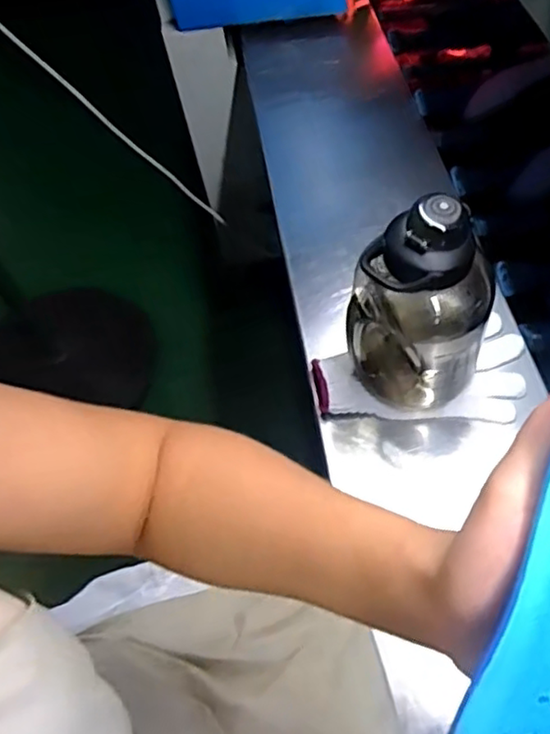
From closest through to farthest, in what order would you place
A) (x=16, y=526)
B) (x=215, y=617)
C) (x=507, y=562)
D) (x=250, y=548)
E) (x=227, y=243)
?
(x=507, y=562) < (x=16, y=526) < (x=250, y=548) < (x=215, y=617) < (x=227, y=243)

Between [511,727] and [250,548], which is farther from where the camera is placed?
[250,548]

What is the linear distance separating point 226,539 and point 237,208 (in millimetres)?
943

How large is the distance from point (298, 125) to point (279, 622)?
2.055 feet

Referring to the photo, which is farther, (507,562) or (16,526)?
(16,526)

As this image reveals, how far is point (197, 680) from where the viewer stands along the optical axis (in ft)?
1.701

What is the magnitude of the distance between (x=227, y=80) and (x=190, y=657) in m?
0.833

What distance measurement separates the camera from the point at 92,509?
0.317m

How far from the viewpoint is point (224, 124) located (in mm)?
1081

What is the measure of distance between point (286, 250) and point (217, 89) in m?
0.435

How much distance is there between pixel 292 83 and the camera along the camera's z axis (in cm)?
89.8

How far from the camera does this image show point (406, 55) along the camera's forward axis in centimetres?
105.9

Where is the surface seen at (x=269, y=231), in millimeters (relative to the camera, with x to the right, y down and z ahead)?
(-3, -277, 1266)

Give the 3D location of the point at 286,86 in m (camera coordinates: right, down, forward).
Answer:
(0.019, -0.412, 0.890)

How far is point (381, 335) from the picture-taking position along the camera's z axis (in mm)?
668

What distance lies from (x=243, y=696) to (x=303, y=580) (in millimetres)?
243

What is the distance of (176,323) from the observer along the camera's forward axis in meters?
1.541

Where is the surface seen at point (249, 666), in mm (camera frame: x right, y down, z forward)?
(-10, 212, 524)

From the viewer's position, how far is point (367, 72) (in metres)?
0.960

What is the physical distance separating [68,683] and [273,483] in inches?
4.14

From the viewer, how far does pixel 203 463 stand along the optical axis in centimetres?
34.8

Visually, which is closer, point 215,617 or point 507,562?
point 507,562

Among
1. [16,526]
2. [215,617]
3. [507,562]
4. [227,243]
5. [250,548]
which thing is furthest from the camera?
[227,243]
